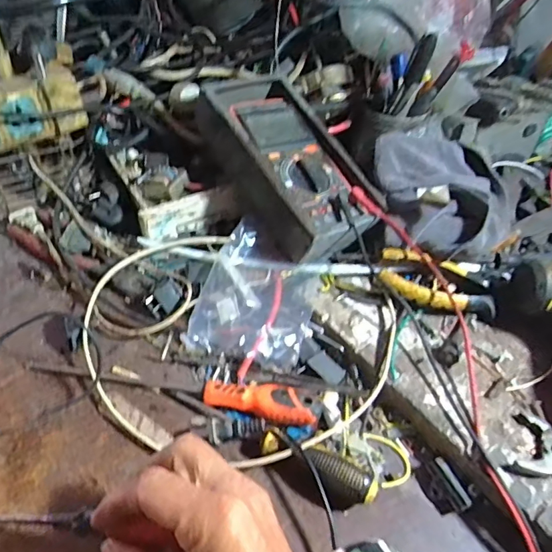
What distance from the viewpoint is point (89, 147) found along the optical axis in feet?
1.80

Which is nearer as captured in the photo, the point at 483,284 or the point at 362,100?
the point at 483,284

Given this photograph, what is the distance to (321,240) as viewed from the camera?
433mm

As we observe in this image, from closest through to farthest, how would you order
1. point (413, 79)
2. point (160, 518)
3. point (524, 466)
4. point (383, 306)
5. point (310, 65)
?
point (160, 518) < point (524, 466) < point (383, 306) < point (413, 79) < point (310, 65)

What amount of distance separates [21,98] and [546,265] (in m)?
0.50

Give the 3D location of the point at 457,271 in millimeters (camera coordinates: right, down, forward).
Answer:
(172, -3, 455)

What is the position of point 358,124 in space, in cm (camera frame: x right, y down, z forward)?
(10.0, -18.6, 59.5)

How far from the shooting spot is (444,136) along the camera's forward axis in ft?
1.90

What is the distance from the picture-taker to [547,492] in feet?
1.07

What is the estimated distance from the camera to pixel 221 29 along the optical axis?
28.02 inches

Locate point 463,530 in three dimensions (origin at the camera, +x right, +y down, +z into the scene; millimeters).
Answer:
(133, 181, 331)

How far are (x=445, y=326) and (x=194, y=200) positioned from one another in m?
0.28

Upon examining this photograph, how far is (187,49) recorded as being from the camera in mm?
675

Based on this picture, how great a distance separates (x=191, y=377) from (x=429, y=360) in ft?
0.66

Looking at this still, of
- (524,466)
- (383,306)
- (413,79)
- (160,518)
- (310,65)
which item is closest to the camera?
(160,518)

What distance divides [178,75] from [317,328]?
0.38 meters

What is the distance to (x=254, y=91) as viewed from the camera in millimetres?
547

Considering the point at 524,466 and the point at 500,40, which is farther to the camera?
the point at 500,40

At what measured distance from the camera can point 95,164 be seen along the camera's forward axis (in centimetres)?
57.6

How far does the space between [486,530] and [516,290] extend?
0.19 meters

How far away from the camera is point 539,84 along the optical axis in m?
0.67

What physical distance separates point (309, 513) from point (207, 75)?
0.52 meters

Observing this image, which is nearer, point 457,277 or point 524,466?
point 524,466
